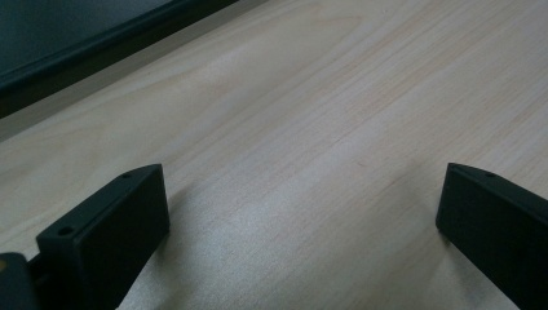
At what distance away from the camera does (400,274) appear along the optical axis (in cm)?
10.9

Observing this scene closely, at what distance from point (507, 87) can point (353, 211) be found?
11.8cm

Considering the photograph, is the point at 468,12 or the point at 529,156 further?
the point at 468,12

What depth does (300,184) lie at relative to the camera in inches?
5.02

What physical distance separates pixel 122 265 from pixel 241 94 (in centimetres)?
10.4

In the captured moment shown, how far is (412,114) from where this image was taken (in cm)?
14.6

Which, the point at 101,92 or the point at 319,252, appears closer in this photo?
the point at 319,252

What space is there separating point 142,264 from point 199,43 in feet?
0.444

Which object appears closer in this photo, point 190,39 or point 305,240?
point 305,240

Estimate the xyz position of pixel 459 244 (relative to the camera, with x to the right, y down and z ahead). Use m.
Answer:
(0.057, 0.027, 0.085)

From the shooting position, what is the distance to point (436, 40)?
0.172 meters

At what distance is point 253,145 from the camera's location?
137 millimetres

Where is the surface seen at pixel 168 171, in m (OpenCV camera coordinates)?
(-0.049, 0.007, 0.131)

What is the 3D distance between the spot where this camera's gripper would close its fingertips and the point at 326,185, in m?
0.021

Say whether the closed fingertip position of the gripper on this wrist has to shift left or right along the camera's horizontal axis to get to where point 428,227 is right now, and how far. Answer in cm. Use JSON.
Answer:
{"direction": "right", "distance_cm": 5.6}

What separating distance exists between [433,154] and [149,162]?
0.137 m

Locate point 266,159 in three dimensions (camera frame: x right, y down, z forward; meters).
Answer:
(-0.003, 0.002, 0.134)

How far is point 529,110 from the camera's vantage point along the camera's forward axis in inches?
5.79

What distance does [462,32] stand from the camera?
0.575 ft

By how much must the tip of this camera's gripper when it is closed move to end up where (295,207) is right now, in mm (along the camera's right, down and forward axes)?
(0, 15, 9)

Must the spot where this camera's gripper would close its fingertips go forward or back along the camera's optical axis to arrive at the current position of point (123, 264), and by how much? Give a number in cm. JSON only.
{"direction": "back", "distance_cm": 4.3}

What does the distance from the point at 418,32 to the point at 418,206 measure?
0.380 feet

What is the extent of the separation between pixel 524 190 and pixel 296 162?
0.082 m

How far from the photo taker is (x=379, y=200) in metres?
0.124

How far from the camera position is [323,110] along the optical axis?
5.79 inches
